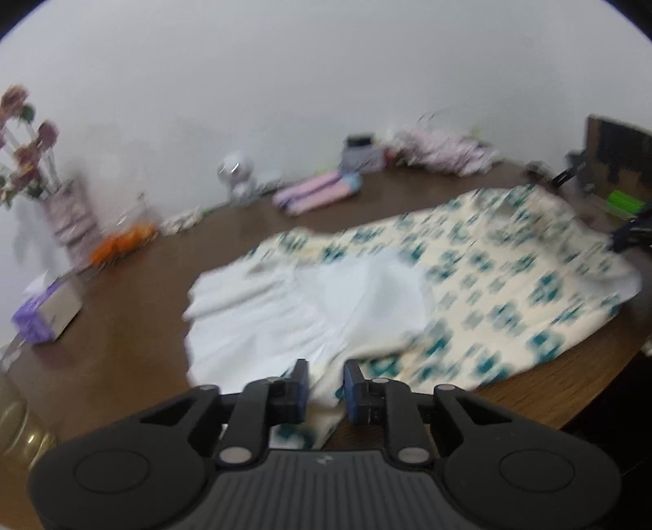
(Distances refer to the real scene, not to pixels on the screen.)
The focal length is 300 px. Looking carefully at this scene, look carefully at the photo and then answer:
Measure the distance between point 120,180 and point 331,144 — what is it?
612 mm

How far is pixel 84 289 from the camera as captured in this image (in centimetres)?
51.2

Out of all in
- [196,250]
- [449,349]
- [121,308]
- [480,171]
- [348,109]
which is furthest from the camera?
[348,109]

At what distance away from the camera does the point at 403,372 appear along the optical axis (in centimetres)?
21.1

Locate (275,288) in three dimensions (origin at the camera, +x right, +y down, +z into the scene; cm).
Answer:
(-5.3, -0.7, 31.6)

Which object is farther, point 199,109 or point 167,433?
point 199,109

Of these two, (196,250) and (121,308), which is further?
(196,250)

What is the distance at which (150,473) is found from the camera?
0.050m

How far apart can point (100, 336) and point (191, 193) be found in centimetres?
53.4

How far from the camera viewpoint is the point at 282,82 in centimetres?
65.1

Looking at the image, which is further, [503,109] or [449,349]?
[503,109]

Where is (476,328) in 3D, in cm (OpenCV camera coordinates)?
(12.4, 2.7, 22.9)

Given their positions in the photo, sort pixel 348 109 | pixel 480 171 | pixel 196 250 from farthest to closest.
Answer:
1. pixel 348 109
2. pixel 480 171
3. pixel 196 250

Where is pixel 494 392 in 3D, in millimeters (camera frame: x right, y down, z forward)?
(117, 67, 179)

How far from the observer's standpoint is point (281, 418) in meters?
0.102

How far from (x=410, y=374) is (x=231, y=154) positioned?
68.5 cm

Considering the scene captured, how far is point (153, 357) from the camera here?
0.919 feet

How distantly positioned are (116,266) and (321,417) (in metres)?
0.625

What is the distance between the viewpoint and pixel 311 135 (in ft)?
2.453

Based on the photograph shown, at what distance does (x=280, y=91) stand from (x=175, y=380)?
746mm

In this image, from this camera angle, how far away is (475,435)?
0.066m

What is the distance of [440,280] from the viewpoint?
0.289 meters

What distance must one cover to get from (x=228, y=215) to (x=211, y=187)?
0.174 meters
